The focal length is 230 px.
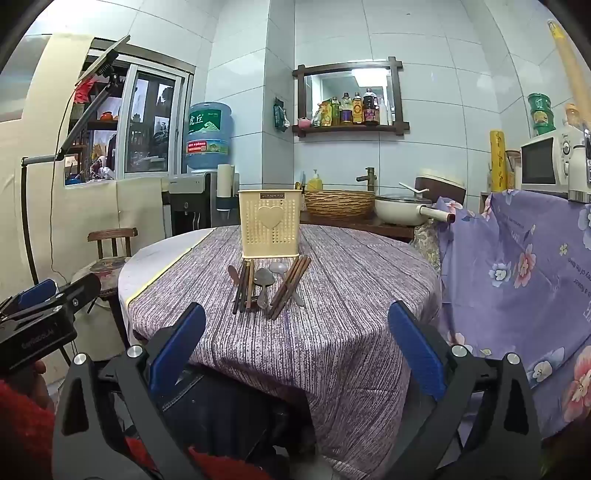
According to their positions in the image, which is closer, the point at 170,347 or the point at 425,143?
the point at 170,347

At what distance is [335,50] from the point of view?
1.217 metres

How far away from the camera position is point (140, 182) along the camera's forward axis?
99.6 cm

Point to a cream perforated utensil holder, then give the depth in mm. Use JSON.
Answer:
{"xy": [269, 228], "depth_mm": 507}

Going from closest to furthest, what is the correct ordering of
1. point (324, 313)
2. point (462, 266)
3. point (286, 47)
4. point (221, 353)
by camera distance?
1. point (221, 353)
2. point (324, 313)
3. point (462, 266)
4. point (286, 47)

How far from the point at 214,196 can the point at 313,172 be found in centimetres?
70.9

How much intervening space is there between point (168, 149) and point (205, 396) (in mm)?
1387

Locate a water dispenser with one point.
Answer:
[192,207]

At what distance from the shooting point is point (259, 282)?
0.376 m

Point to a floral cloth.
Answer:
(517, 277)

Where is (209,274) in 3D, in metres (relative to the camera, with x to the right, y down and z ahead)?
(-0.166, 0.070, 0.412)

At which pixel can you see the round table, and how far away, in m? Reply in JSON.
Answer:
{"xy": [351, 314], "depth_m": 0.286}

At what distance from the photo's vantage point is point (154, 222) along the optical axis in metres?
1.110

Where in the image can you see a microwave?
[547, 163]

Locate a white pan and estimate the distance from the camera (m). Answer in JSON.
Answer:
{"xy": [403, 211], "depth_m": 0.888}

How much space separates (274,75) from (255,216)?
1.198 m

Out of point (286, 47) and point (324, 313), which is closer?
point (324, 313)

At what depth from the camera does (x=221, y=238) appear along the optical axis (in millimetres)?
702

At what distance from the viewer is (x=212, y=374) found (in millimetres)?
233

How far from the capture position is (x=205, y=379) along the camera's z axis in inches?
9.03

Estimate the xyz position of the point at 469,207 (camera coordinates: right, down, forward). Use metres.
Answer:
(1.086, -0.195, 1.116)

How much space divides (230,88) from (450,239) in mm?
1479

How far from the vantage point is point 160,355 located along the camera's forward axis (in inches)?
2.59
